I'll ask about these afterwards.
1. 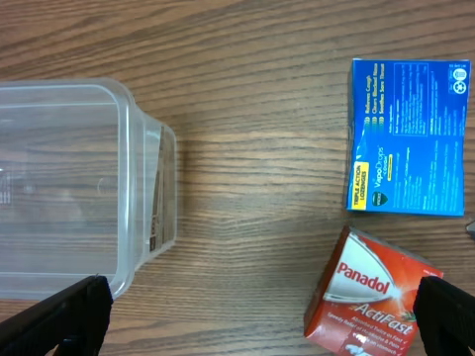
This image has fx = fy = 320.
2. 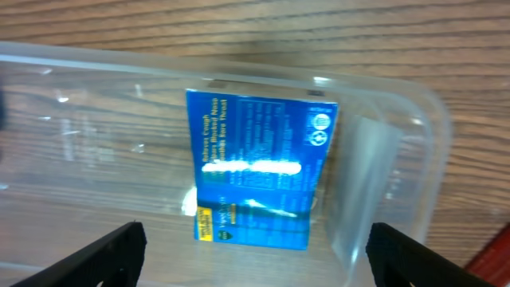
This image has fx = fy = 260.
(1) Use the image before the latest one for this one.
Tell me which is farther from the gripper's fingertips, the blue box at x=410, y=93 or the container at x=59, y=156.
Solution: the container
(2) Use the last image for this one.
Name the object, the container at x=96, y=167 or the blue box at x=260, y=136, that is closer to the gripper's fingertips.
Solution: the blue box
